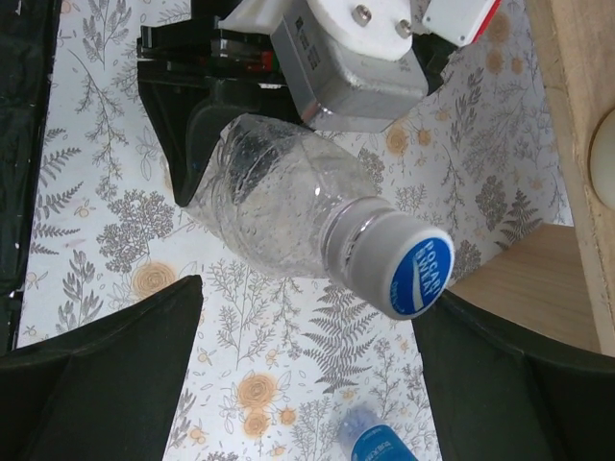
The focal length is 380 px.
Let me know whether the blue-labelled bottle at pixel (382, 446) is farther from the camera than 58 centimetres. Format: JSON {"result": false}
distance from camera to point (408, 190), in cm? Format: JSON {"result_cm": 46.2}
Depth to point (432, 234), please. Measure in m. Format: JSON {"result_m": 0.093}
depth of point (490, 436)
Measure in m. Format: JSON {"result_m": 0.083}
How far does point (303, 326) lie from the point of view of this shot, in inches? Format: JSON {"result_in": 17.3}
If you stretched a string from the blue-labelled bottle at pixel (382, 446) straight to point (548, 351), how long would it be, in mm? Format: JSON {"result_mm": 398}
